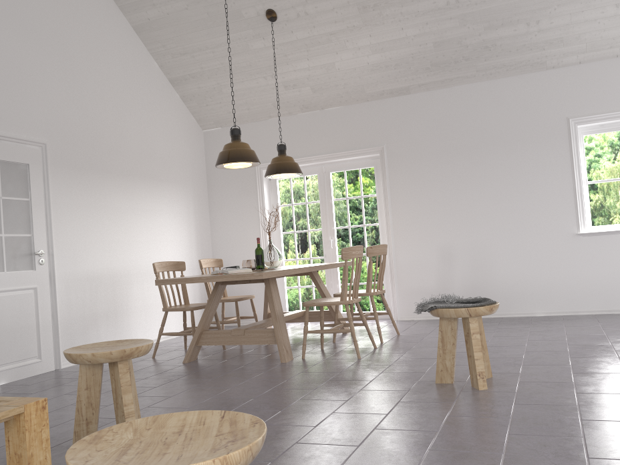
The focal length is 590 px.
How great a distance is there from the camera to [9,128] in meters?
5.08

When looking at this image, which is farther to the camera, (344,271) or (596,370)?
(344,271)

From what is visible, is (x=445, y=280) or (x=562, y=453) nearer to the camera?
(x=562, y=453)

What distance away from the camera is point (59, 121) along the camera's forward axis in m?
5.62

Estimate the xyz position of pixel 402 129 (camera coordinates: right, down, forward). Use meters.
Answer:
(1.09, -1.22, 6.99)

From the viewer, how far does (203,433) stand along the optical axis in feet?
4.52

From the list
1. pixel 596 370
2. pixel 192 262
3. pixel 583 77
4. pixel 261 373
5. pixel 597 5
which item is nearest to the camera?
pixel 596 370

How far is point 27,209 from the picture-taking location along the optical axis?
5.21 metres

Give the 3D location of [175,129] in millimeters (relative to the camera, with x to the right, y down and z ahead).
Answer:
(-1683, -1281, 7403)

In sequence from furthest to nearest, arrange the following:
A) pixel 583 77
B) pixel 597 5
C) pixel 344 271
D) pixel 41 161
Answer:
pixel 583 77
pixel 597 5
pixel 41 161
pixel 344 271

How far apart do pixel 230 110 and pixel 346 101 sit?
153 cm

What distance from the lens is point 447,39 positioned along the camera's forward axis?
627cm

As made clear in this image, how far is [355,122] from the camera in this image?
7208 mm

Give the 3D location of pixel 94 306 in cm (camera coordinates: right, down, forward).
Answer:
(-213, 73, 583)

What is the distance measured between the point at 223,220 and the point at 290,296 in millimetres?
1362

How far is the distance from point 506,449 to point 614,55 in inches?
203

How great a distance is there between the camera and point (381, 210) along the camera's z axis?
728 cm

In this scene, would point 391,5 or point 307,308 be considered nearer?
point 307,308

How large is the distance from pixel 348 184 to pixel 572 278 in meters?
2.80

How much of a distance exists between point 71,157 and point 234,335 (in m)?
2.40

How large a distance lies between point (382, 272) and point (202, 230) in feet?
9.76

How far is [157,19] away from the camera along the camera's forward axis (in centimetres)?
664

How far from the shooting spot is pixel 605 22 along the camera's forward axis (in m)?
5.85
